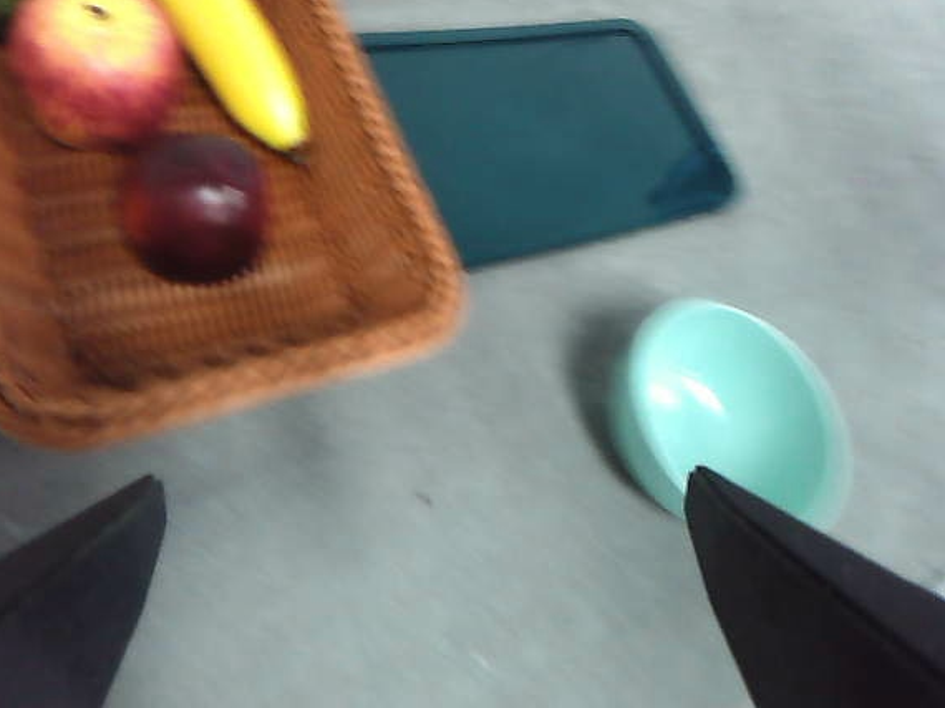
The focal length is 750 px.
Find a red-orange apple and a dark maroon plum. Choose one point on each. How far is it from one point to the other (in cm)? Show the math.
Red-orange apple: pixel (92, 55), depth ≈ 30.9 cm
Dark maroon plum: pixel (196, 204), depth ≈ 30.7 cm
Offset in the image plane ≈ 7.5 cm
Depth offset = 30.9 - 30.7 = 0.2 cm
Total distance = sqrt(offset in the image plane^2 + depth offset^2) = sqrt(7.5^2 + 0.2^2) = 7.5 cm
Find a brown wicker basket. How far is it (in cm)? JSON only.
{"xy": [383, 246], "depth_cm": 36.1}
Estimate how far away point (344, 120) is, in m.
0.375
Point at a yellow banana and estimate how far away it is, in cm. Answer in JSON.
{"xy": [209, 15], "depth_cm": 36.4}
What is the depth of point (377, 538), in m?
0.342
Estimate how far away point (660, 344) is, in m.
0.412
